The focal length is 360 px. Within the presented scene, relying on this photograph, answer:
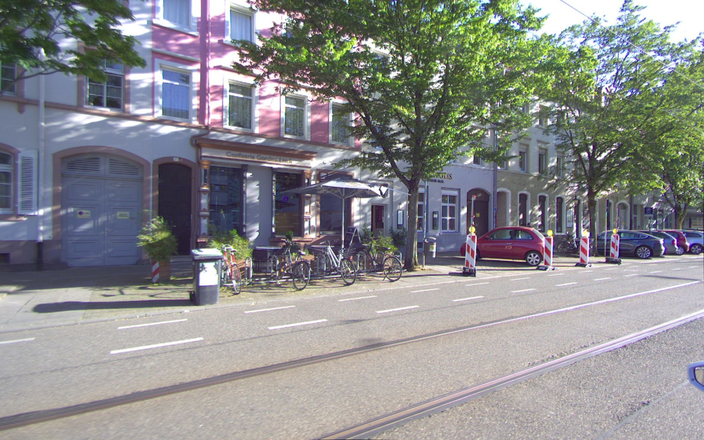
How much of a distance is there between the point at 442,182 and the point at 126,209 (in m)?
14.7

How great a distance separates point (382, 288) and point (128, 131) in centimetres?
979

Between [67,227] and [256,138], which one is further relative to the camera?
[256,138]

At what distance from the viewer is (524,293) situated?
26.3 ft

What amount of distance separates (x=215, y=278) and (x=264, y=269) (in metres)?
4.08

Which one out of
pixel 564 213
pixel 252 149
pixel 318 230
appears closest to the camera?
pixel 252 149

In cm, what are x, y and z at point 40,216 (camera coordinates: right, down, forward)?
(-938, -16, 1079)

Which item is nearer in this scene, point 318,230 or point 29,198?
point 29,198

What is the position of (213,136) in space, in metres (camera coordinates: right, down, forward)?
(-5.24, -3.08, 13.43)

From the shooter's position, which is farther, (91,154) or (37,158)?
(91,154)

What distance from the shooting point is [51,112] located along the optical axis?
10939 mm

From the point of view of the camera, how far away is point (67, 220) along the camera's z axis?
11.3 m

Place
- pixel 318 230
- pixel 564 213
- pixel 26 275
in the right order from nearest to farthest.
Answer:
pixel 26 275 → pixel 318 230 → pixel 564 213

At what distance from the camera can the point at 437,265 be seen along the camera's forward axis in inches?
524

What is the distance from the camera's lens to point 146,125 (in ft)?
40.4

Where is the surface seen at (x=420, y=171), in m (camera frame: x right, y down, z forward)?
(2.26, -1.69, 12.42)

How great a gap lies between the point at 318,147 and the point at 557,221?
64.6ft

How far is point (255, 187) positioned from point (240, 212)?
1.13 meters

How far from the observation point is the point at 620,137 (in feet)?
54.5

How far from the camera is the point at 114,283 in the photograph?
9022 millimetres

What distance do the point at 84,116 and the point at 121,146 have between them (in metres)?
1.28

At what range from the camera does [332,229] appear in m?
16.4

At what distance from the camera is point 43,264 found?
35.3ft
